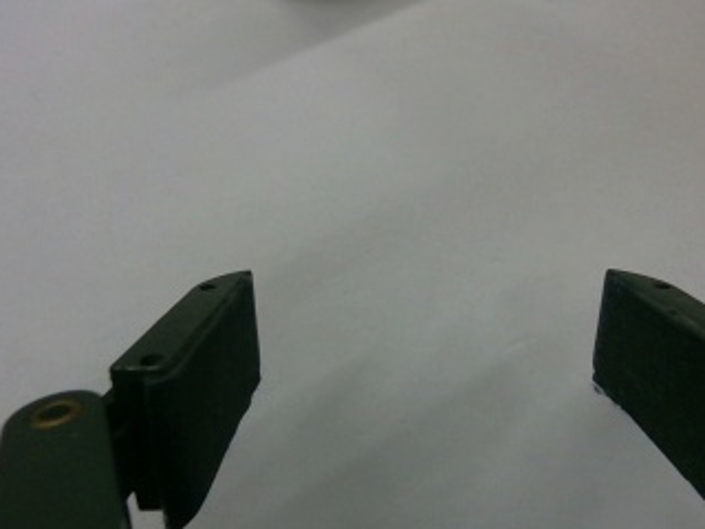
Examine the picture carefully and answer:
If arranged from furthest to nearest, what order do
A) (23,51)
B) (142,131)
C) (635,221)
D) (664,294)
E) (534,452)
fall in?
1. (23,51)
2. (142,131)
3. (635,221)
4. (534,452)
5. (664,294)

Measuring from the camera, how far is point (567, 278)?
0.14m

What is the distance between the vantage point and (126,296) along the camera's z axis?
149 millimetres

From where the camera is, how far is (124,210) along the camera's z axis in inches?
6.56

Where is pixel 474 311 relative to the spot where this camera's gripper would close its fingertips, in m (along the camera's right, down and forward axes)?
(0.017, 0.006, 0.021)

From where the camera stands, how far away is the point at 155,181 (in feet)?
0.57

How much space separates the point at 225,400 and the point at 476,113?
0.456ft

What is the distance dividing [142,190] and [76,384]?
0.225 feet

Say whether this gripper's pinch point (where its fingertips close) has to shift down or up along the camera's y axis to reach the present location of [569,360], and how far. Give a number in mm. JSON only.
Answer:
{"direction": "down", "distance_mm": 18}

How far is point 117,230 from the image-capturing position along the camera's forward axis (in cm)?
16.2

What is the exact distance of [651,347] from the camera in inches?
3.02

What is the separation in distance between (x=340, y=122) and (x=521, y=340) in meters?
0.10

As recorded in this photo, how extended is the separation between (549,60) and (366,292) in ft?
0.41

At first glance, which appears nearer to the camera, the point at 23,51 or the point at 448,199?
the point at 448,199

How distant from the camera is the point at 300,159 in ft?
0.56

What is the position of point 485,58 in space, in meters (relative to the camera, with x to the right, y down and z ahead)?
(0.055, -0.084, 0.191)

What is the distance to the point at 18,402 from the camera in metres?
0.13

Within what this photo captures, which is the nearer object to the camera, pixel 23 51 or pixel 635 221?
pixel 635 221

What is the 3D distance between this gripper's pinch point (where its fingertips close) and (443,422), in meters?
0.03

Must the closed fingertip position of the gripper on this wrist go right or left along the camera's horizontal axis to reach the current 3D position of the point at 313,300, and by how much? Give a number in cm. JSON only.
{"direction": "left", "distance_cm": 2.9}

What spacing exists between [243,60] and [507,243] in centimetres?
13.7

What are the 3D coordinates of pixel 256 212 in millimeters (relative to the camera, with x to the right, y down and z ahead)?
(-31, -17, 161)

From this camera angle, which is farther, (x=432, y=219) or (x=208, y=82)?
(x=208, y=82)

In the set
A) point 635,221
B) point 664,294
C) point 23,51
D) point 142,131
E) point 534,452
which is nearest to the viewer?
point 664,294

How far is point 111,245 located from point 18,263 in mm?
29

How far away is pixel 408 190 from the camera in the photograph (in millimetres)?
159

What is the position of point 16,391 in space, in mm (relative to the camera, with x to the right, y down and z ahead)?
(-91, 34, 136)
